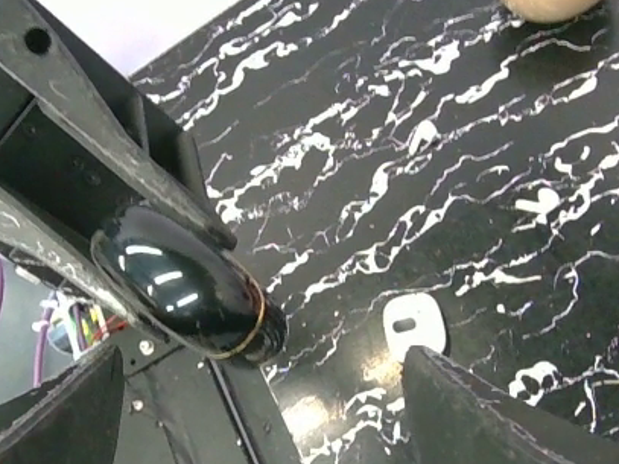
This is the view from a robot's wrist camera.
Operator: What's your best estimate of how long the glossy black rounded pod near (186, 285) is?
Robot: About 0.054 metres.
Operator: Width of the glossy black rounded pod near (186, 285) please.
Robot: About 0.022 metres.
